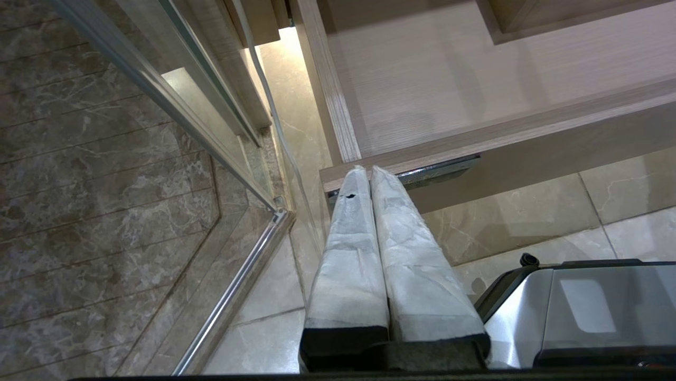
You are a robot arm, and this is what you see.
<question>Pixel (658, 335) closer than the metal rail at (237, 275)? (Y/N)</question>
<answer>Y</answer>
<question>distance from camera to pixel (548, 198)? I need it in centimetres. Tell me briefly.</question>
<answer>From the viewpoint of this photo, pixel (548, 198) is 62cm away.</answer>
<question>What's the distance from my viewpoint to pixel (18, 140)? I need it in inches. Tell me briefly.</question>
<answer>The z-distance from the camera to pixel (18, 140) is 25in.</answer>
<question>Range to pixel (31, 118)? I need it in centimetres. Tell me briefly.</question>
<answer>The estimated depth of pixel (31, 118) from the camera is 66cm.</answer>
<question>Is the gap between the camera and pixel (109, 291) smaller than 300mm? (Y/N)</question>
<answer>N</answer>
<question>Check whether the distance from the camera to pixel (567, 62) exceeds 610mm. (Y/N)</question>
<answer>N</answer>
